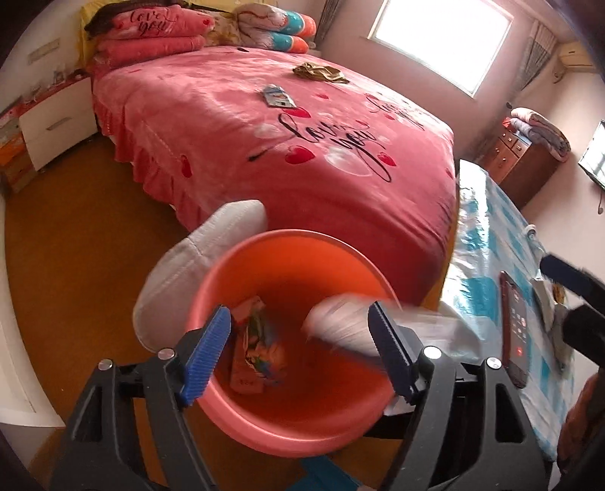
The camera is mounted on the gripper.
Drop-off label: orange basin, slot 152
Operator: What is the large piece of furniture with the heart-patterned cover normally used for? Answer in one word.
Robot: Sleeping
Operator: The blue checked cloth at pixel (484, 264) — depth, in mm?
Robot: 203 mm.
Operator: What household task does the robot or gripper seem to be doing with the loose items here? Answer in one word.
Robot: Tidying
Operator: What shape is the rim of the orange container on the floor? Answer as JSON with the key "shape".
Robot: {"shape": "round"}
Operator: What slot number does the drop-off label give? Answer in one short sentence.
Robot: The label gives slot 152.
Operator: What's the camera's distance to the orange basin at pixel (287, 257), in mm?
Robot: 273 mm.
